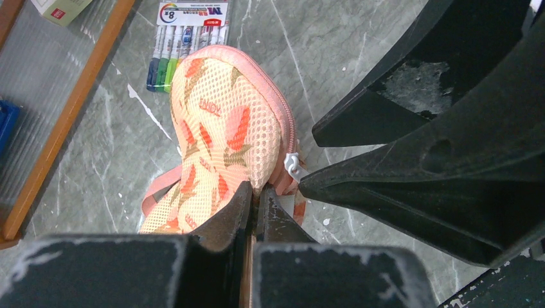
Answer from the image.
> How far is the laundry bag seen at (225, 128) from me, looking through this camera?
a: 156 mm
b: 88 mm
a: 156 mm
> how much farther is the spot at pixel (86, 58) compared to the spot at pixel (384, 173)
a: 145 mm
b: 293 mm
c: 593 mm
b: 293 mm
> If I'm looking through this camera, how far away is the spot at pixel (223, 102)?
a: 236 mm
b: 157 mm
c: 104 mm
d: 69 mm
b: 157 mm
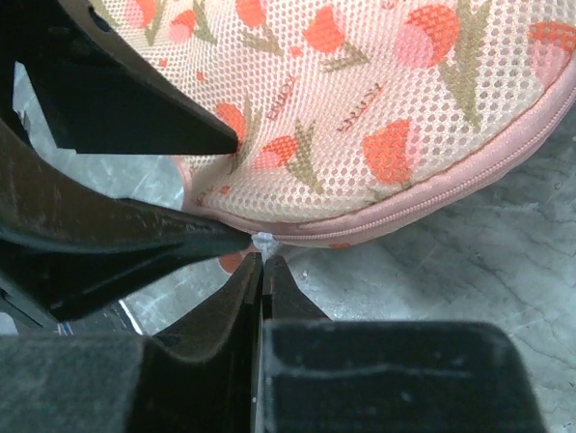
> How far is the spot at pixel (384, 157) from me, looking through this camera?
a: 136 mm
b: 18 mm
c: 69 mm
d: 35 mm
a: 136 mm
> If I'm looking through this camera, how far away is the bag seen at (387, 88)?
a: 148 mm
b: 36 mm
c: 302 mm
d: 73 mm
a: 148 mm
